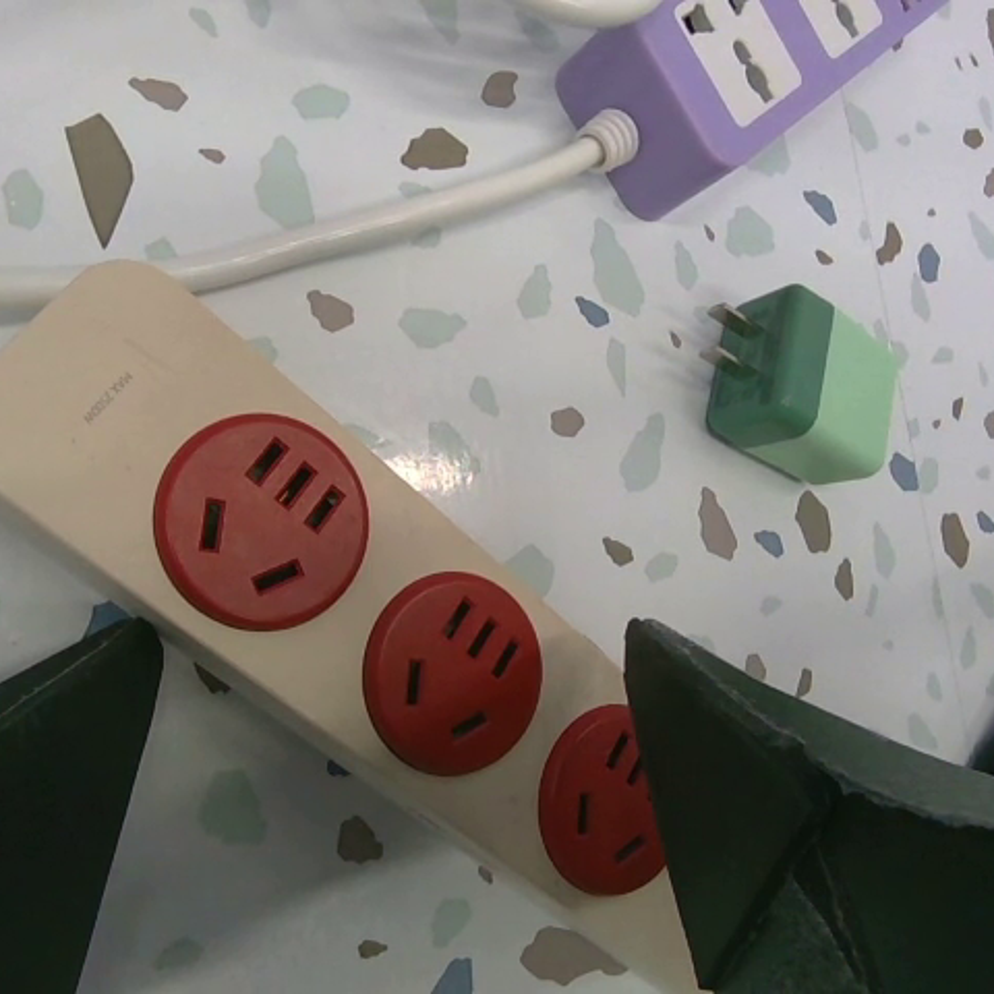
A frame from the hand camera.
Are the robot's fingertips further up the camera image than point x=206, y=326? No.
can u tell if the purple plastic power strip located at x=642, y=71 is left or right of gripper Right.
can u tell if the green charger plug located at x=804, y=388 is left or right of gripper Right.
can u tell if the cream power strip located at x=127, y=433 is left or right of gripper Left.
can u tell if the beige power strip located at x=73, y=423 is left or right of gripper Left.
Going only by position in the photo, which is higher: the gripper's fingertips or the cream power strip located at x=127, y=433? The cream power strip located at x=127, y=433.
